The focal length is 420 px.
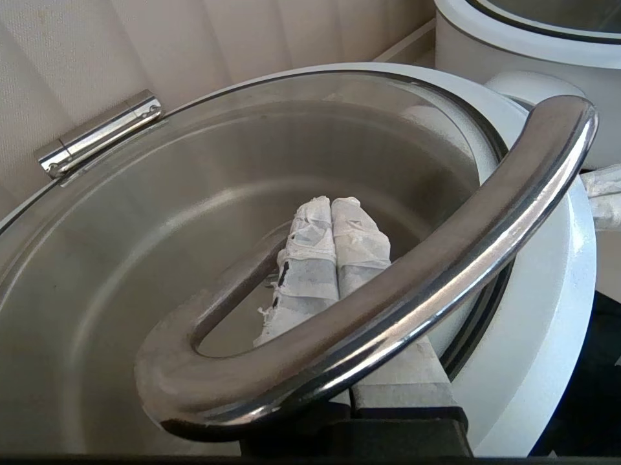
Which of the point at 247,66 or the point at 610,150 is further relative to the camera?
the point at 247,66

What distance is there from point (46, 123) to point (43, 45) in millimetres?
61

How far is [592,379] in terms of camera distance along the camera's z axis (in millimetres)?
284

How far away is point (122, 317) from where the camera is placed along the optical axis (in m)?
0.32

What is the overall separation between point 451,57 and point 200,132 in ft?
0.84

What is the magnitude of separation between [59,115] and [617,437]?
0.47 m

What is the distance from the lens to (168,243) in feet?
1.16

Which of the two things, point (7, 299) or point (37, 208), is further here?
point (37, 208)

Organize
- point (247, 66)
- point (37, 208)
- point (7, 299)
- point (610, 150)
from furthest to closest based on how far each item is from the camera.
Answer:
point (247, 66) > point (610, 150) > point (37, 208) > point (7, 299)

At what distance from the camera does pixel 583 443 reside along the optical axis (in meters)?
0.26

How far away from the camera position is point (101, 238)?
31.9cm

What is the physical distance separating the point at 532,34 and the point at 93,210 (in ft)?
1.20

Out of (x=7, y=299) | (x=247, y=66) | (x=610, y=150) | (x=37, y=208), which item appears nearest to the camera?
(x=7, y=299)

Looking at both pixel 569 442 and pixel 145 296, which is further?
pixel 145 296

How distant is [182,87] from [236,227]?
0.517 ft

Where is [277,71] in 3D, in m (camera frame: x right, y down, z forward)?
(-0.037, -0.178, 0.464)

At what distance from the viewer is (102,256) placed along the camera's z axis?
0.32 m

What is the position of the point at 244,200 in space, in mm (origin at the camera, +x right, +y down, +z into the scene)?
(-57, -28, 363)

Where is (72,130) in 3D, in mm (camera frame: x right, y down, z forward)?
(-199, -85, 342)

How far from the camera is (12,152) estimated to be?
0.34 m

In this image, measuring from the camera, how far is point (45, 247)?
282mm

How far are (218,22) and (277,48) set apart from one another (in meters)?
0.08

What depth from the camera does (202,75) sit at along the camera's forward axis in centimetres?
41.4
